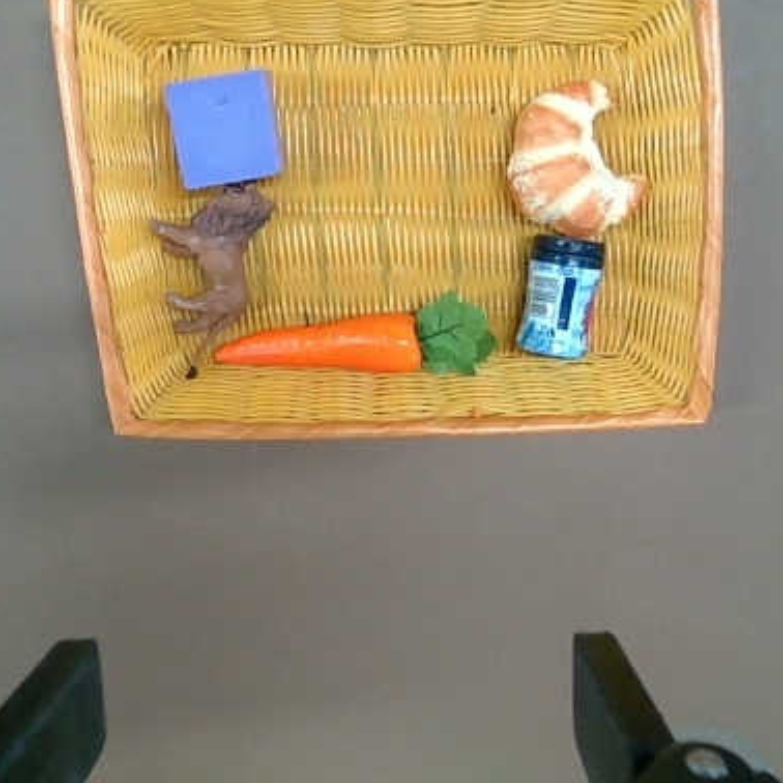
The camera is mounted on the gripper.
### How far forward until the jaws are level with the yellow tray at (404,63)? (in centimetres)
39.3 centimetres

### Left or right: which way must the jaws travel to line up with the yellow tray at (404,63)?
right

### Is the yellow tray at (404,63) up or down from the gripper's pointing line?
up

